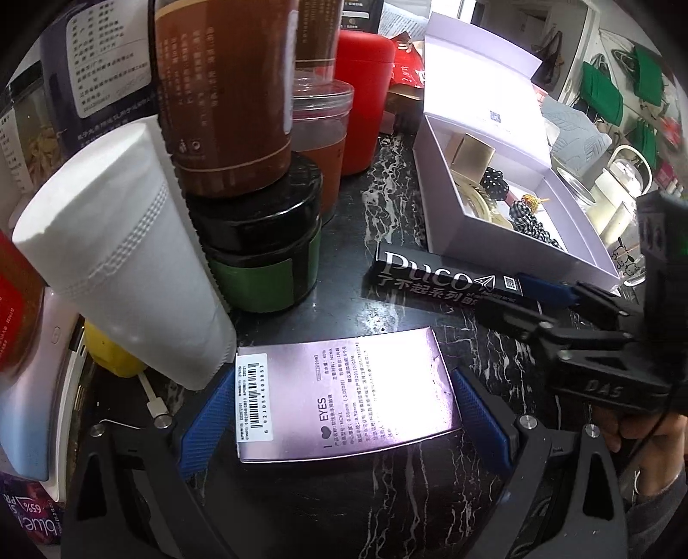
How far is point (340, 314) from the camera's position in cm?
16.9

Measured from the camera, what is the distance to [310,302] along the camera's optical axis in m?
0.171

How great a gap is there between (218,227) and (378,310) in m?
0.113

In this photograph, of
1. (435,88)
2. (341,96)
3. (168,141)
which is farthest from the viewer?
(435,88)

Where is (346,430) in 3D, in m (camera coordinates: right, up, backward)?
(0.002, -0.053, -0.091)

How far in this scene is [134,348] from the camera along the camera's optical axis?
0.239 feet

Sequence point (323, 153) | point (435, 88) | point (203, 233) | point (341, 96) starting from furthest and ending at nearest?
point (435, 88), point (323, 153), point (341, 96), point (203, 233)

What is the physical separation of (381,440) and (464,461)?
81 mm

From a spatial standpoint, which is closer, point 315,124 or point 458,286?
point 315,124

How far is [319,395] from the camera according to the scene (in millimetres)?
99

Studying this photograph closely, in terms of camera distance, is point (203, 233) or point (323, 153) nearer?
point (203, 233)

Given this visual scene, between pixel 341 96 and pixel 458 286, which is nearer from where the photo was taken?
pixel 341 96

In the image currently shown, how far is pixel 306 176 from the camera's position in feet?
0.394

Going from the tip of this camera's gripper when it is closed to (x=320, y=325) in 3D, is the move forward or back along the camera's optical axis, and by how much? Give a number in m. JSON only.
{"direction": "forward", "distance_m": 0.032}

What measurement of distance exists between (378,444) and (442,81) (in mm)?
423

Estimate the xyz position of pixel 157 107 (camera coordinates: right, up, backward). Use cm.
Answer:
(-7.7, 7.6, -6.9)

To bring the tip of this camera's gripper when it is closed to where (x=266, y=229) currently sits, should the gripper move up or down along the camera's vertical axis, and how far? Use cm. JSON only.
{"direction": "up", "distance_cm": 6.0}

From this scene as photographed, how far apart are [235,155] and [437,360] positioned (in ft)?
0.404

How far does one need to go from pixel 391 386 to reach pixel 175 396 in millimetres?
123

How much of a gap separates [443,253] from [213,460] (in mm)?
201

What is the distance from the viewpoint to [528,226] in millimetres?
221

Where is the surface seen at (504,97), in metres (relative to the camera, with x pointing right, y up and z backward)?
(0.257, 0.306, -0.273)

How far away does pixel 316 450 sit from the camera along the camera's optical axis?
0.086 meters

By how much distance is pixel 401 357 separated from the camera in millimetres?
112

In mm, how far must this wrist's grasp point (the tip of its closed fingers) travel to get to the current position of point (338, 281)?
67

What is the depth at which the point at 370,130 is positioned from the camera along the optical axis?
0.725 feet

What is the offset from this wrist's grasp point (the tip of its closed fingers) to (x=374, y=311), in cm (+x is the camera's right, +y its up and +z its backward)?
(2.1, 2.1, -4.3)
